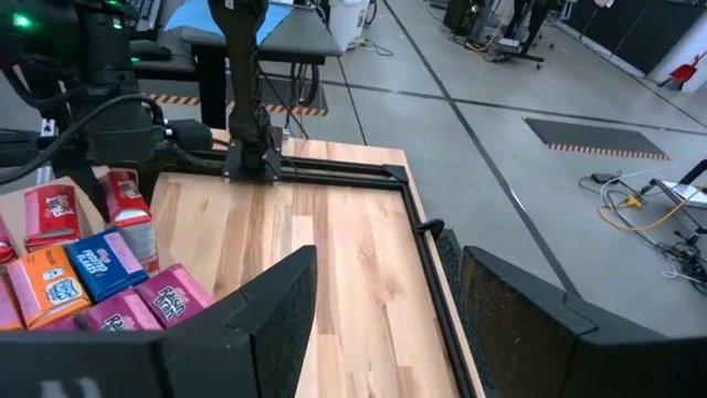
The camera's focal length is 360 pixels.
| EE vertical move in image to aim at the orange box at pixel <52, 297> | Down |
| the red cereal box at pixel <50, 200> along-axis offset from the fingertips | 23.0 cm |
| the red cereal box at pixel <50, 200> sideways distance from gripper | Left: 31.4 cm |
| fingertips to the orange box at pixel <52, 297> along approach axis | 14.3 cm |
